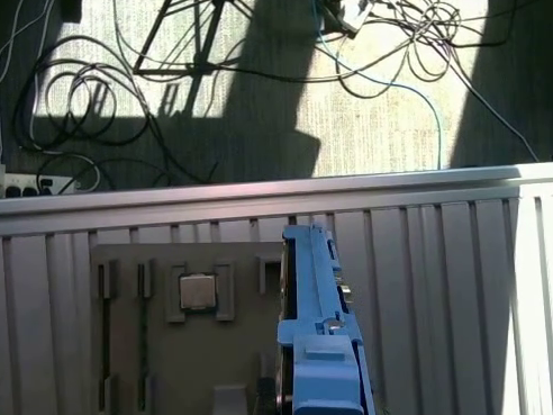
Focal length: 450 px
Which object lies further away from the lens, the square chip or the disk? the square chip
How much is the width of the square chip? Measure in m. around 0.03 m
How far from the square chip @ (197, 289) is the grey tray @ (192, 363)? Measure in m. around 0.07 m
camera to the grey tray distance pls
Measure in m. around 0.43 m
